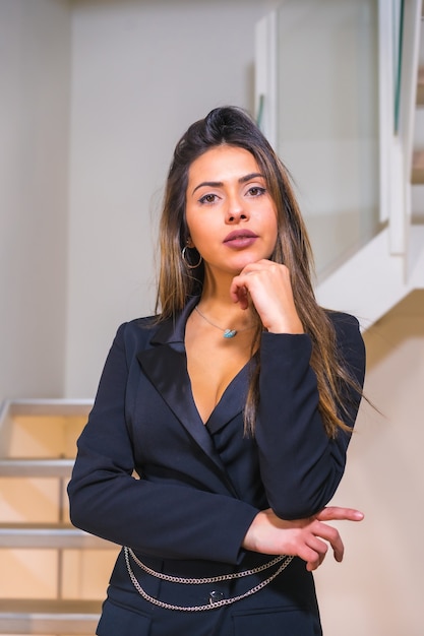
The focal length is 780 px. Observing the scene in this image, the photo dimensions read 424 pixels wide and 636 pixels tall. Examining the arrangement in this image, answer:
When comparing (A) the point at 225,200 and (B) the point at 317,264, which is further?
(B) the point at 317,264

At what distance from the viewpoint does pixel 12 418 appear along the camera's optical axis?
336cm

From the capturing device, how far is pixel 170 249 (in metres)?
1.45

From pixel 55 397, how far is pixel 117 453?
294cm

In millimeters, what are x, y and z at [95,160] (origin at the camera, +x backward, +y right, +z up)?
(-4359, -657, 889)

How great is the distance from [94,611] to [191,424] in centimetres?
152

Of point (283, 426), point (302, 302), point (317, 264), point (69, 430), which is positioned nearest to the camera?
point (283, 426)

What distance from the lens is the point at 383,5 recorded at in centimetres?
346

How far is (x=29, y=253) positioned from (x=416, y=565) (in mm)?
2296

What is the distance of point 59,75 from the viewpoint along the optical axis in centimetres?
423

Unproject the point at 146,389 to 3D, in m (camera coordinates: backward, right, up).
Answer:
(-1.27, -0.11, -0.12)

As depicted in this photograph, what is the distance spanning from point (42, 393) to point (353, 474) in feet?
5.14

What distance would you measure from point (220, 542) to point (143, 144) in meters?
3.50

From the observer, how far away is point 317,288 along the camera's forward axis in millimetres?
3035

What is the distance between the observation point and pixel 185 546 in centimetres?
112

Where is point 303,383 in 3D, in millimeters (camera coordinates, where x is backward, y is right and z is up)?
(-1094, 129, -92)

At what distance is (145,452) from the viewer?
4.08 ft

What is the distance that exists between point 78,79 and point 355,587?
308 centimetres

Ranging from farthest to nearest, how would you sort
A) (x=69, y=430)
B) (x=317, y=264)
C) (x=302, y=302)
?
(x=69, y=430)
(x=317, y=264)
(x=302, y=302)

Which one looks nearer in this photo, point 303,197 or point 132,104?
point 303,197

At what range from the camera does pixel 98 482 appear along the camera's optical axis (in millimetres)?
1222

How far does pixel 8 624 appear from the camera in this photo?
2.39 metres

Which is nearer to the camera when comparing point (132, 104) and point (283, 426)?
point (283, 426)
